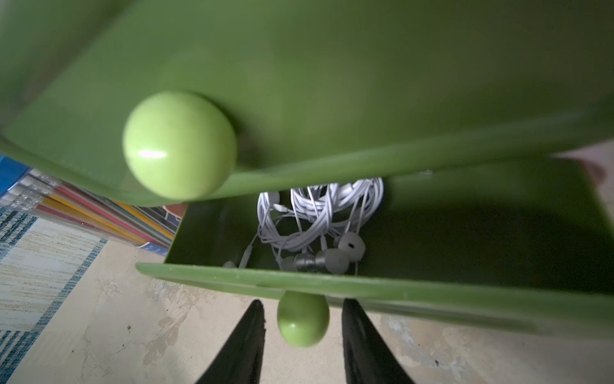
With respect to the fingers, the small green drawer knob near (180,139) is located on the left.
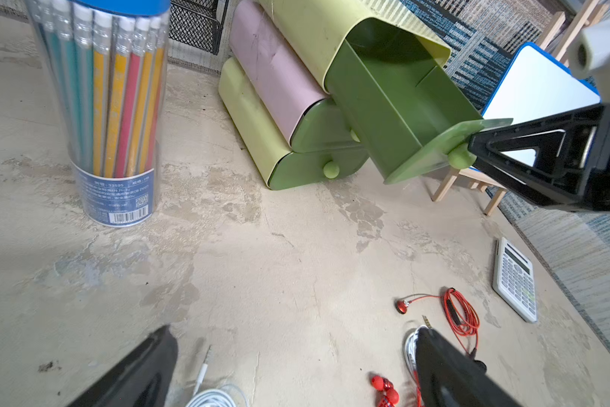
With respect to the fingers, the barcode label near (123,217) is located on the left.
